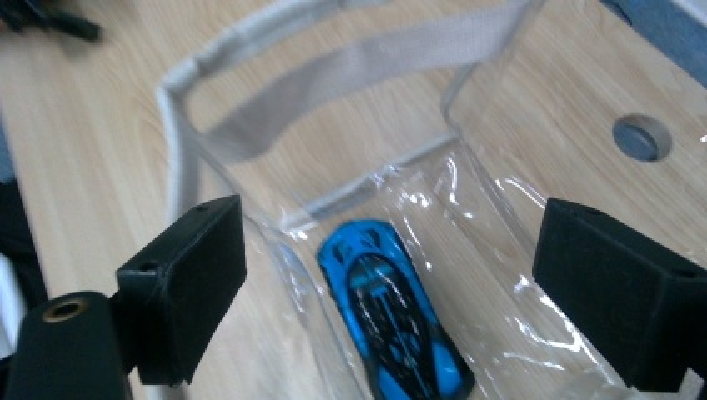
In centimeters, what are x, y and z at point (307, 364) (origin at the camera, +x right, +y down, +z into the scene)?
(-3.4, 12.5, 27.5)

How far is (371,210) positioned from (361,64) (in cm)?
15.0

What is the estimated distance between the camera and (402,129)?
343mm

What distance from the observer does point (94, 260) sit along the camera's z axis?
0.312 meters

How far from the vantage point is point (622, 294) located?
0.225ft

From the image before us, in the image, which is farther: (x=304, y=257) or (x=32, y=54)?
(x=32, y=54)

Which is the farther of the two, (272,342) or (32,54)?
(32,54)

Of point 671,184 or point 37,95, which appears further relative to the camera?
point 37,95

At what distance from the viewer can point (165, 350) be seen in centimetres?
6.4

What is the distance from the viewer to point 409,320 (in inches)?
10.06

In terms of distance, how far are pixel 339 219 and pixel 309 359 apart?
114mm

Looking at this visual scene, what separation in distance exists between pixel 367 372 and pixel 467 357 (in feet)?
0.260

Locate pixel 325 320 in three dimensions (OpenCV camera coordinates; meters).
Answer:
(-0.021, 0.096, 0.286)

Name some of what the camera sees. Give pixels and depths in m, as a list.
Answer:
- car (392, 322): 0.255 m

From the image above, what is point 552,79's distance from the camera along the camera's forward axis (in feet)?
1.162

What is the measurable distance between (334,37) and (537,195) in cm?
25.8

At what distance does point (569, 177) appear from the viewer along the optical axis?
31.8 centimetres

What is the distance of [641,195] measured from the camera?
0.309 m
